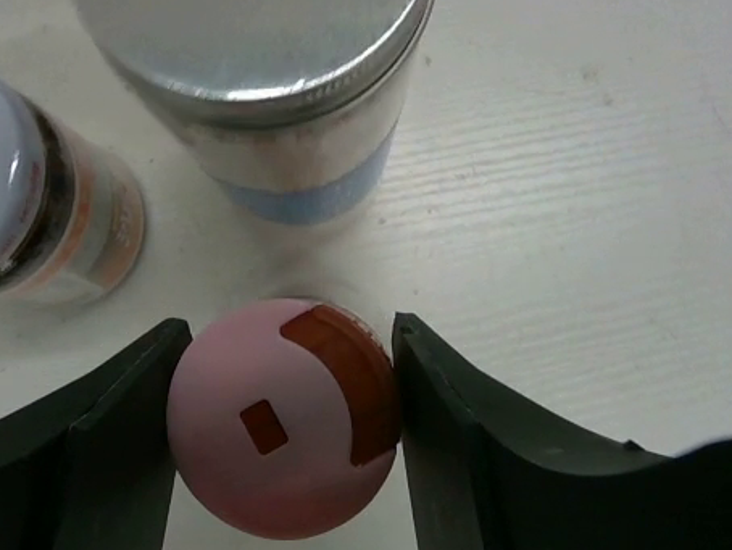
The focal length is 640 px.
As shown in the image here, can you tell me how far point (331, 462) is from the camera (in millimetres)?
122

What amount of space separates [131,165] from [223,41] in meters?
0.162

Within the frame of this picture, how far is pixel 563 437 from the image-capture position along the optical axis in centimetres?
7.9

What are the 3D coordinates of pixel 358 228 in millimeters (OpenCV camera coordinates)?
(-3, -18, 238)

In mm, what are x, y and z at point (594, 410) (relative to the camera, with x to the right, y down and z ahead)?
(81, 48, 235)

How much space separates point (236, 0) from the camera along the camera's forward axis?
90 millimetres

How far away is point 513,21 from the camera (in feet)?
0.807

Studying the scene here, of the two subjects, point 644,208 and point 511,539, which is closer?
point 511,539

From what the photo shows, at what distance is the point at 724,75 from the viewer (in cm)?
24.7

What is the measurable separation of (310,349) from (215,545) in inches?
5.49

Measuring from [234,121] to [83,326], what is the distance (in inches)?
6.50

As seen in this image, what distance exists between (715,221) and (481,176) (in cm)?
8.7

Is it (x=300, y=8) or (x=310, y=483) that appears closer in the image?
(x=300, y=8)

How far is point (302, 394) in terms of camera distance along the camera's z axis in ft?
0.401

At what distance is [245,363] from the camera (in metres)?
0.123

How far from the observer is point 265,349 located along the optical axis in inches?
4.85

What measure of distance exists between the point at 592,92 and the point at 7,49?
0.230 meters

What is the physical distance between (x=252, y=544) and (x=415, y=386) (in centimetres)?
13.8

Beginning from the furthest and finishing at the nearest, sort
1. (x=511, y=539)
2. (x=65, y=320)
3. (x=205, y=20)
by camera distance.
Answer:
(x=65, y=320), (x=205, y=20), (x=511, y=539)

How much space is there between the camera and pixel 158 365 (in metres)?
0.118

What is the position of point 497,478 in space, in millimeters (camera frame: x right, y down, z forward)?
(14, 21, 69)

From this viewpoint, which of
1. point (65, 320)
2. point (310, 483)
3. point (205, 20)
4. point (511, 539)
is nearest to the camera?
point (511, 539)

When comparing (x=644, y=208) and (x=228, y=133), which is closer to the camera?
(x=228, y=133)
